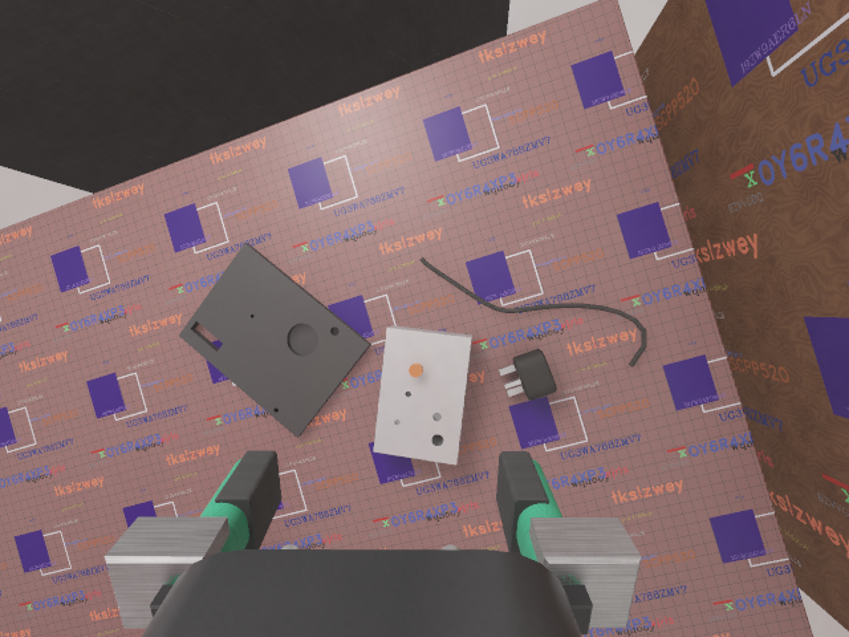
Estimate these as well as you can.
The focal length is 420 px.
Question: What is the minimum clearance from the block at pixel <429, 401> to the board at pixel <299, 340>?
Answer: about 22 mm

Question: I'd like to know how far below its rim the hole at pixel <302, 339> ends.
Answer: about 6 mm

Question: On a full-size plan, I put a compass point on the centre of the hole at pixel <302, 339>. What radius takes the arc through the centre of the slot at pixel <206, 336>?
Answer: about 109 mm

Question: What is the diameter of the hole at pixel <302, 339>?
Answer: about 35 mm

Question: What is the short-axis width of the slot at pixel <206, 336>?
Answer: about 12 mm

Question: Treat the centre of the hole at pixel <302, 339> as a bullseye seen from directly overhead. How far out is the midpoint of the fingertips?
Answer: about 156 mm

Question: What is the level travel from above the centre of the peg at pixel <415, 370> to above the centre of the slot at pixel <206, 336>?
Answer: about 237 mm

